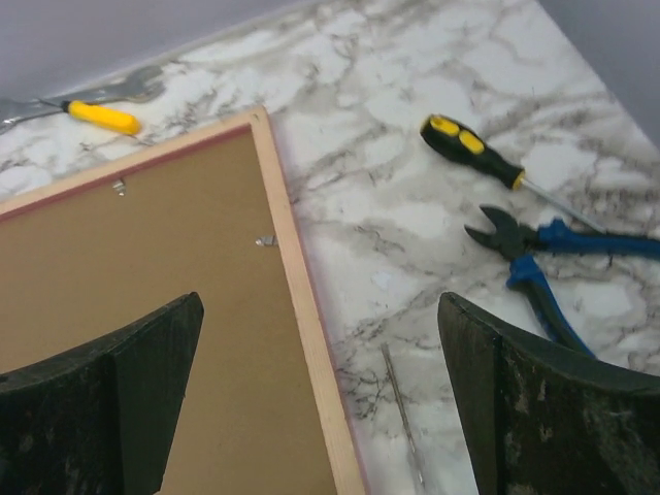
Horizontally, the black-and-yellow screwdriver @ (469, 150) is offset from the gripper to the right.
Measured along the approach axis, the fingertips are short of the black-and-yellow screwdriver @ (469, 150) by 16.1 centimeters.
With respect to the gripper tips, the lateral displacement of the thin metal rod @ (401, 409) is 4.8 centimeters to the right.
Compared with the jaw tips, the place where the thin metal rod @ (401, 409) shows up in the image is lower.
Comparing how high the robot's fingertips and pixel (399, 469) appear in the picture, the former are higher.
